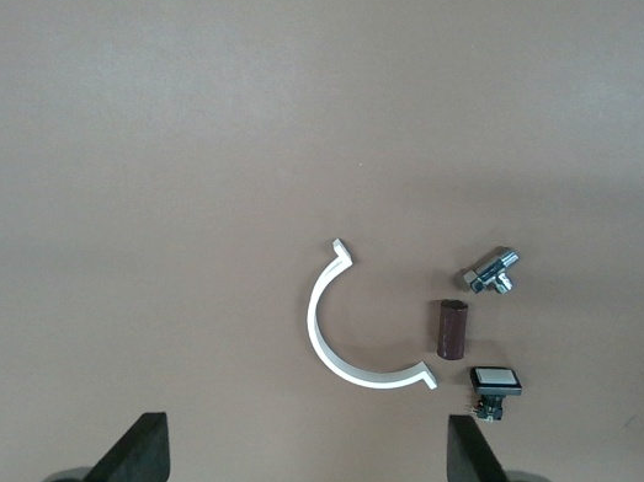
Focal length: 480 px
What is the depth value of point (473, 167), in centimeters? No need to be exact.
49 centimeters.
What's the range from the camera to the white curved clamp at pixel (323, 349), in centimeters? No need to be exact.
About 53 centimeters.
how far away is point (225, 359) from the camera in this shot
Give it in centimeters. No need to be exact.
That's 56 centimeters.
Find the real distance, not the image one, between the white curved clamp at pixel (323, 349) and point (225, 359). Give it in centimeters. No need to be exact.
Straight line: 12 centimeters.
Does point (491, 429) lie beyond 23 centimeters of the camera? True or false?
True.
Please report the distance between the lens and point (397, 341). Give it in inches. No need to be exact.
Estimated at 21 inches.
